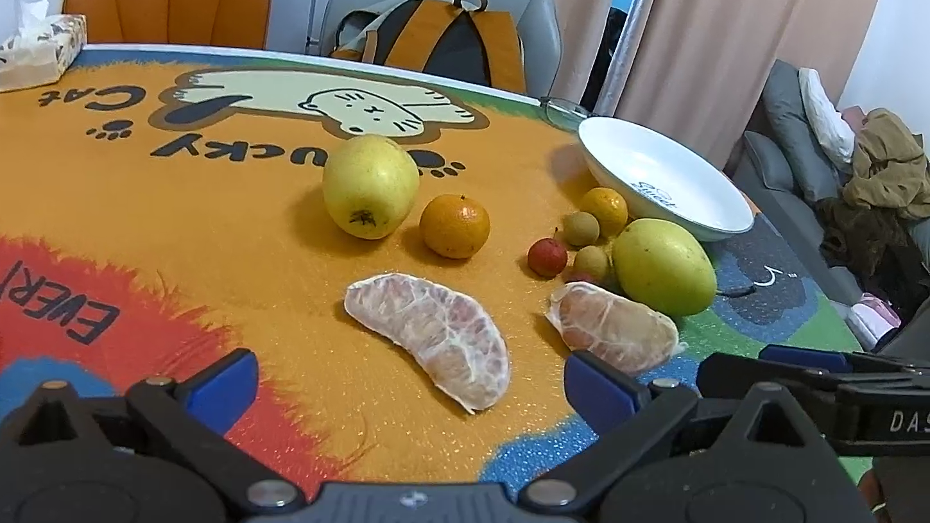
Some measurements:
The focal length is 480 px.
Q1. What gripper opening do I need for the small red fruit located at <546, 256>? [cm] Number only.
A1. 2.7

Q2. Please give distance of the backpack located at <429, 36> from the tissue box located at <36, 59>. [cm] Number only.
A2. 63.3

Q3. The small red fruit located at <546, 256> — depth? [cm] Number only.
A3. 30.3

